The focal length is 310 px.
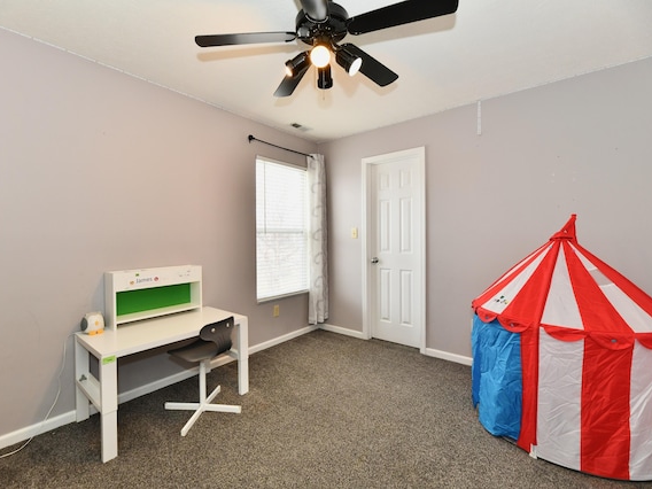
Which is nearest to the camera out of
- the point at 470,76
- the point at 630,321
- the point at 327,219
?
the point at 630,321

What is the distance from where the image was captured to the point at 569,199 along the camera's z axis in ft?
8.99

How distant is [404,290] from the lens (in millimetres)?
3812

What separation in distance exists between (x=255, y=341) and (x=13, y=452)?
202 centimetres

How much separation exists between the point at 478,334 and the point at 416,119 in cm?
240

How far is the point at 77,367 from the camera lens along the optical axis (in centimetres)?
220

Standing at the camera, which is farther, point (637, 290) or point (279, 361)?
point (279, 361)

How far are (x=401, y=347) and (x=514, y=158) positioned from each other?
7.60 ft

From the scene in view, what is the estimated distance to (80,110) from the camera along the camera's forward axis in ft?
7.38

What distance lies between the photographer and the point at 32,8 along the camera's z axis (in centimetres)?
177

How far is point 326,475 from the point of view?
175 cm

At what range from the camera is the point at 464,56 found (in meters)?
2.35

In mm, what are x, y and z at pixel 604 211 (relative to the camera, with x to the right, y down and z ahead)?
(2242, -264, 2619)

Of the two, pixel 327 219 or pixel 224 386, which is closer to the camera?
pixel 224 386

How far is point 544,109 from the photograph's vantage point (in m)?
2.81

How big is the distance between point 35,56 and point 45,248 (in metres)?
1.29

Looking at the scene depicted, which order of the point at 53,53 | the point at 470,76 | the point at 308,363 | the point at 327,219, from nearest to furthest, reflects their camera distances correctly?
the point at 53,53
the point at 470,76
the point at 308,363
the point at 327,219

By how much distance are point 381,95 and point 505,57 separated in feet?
3.26

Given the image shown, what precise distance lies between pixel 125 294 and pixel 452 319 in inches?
121

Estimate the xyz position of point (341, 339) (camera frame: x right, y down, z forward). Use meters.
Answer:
(0.19, 1.20, 4.00)

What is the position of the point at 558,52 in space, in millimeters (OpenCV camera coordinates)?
(1671, -1386, 2328)

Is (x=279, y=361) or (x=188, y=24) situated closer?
(x=188, y=24)

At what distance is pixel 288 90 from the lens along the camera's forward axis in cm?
200
